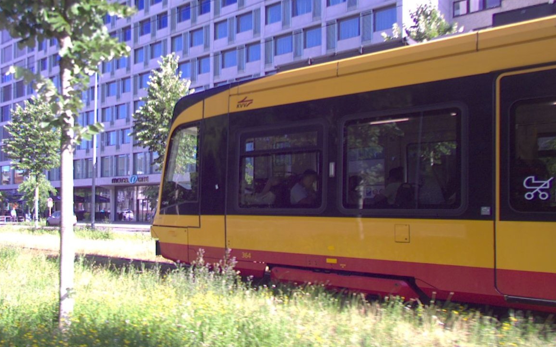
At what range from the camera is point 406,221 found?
597 centimetres

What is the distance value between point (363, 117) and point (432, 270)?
199cm

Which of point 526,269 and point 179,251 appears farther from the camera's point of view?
point 179,251

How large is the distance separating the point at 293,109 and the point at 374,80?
1.17 metres

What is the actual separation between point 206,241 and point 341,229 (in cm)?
232

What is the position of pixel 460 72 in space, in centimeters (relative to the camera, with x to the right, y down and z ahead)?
(204, -112, 593)

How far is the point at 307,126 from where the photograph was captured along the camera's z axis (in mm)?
6944

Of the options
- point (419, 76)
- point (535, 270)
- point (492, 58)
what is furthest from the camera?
point (419, 76)

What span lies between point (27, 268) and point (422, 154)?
7703 mm

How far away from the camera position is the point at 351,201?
6.60 metres

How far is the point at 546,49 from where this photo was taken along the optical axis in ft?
18.1

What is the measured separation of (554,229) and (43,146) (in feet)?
79.7

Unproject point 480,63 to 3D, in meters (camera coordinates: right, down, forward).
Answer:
(2.22, -1.18, 5.84)

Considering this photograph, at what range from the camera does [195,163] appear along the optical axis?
26.5 ft

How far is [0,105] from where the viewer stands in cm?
7162

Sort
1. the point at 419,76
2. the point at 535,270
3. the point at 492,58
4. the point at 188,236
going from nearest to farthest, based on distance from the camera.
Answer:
the point at 535,270, the point at 492,58, the point at 419,76, the point at 188,236

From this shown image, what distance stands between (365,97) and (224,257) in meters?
3.04

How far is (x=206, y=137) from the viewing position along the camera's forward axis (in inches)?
306

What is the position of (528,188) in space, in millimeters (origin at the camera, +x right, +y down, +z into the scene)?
(2539, 165, 5402)

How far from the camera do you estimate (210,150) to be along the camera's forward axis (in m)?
9.03

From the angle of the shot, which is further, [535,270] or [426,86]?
[426,86]

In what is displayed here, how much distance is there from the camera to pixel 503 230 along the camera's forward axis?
218 inches

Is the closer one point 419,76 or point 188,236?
point 419,76
